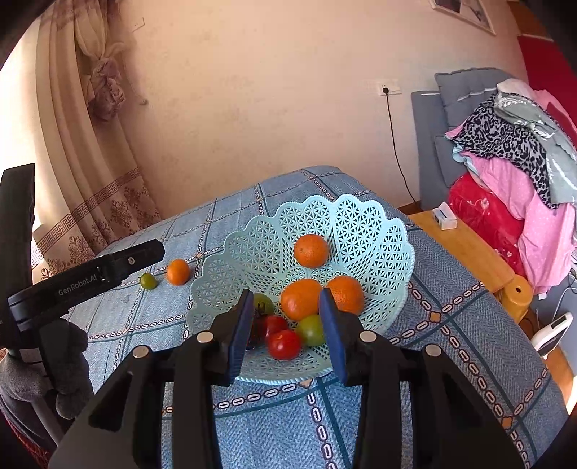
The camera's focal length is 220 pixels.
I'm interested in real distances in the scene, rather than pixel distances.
the point at (x=417, y=277) to the point at (x=252, y=118) straight line - 112.3 cm
the point at (x=275, y=101) to the point at (x=150, y=93) straight line - 70.0 cm
the point at (x=345, y=209) to the point at (x=206, y=62) straight line - 116.3 cm
the point at (x=345, y=209) distance from viewpoint - 24.7 cm
foreground pick, the point at (x=417, y=277) vs the point at (x=275, y=101) - The point at (x=417, y=277)
the point at (x=150, y=93) z distance from camera - 84.5 cm
the point at (x=206, y=62) minus the point at (x=295, y=426) depth - 70.7 cm
